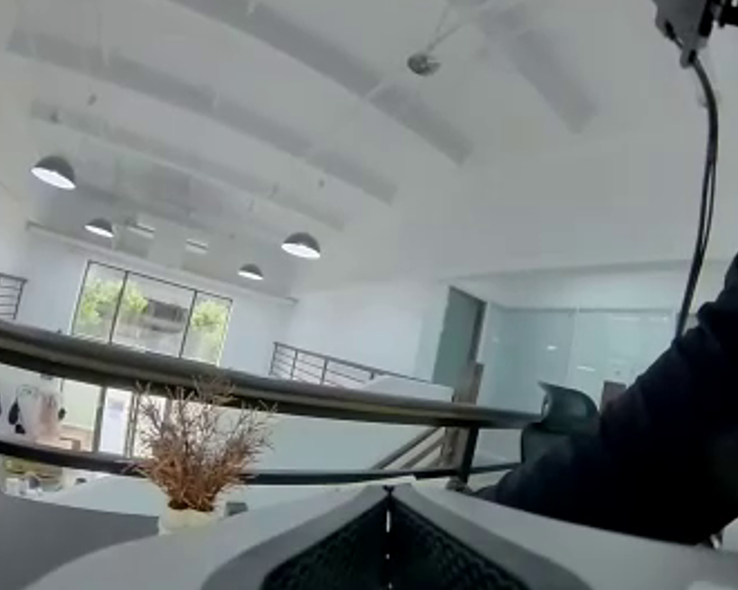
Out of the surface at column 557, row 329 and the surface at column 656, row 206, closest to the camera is the surface at column 656, row 206.
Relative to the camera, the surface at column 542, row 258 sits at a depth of two hundred seventy-seven centimetres.
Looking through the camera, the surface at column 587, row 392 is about three hundred forty-one centimetres away.
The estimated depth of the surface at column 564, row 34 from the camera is one hundred eighty-six centimetres.
